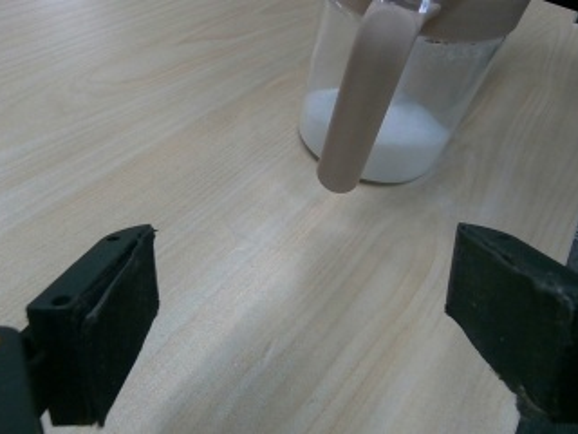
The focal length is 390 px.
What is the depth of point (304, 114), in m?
0.20
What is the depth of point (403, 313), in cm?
15.4
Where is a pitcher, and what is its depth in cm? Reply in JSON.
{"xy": [403, 51], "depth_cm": 12.1}
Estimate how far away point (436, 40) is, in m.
0.14
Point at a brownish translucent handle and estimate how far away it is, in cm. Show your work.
Pixel: (391, 24)
Edge pixels: (340, 88), (387, 107)
Apparent span = √((387 - 340)² + (107 - 88)²) = 51 px
Actual span ≈ 1.7 cm
Depth = focal length × actual span / apparent span = 390 × 1.7 / 51 = 13.0 cm
